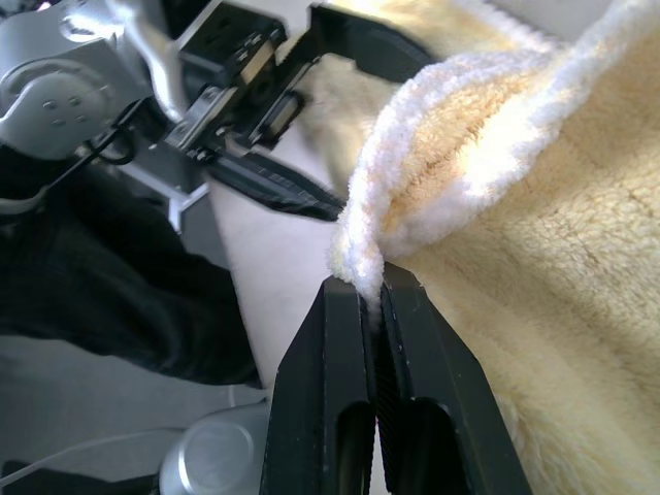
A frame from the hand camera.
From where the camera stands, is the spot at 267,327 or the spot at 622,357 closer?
The spot at 622,357
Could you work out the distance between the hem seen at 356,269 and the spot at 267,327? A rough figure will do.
About 0.14m
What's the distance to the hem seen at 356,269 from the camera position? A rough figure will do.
About 0.08m
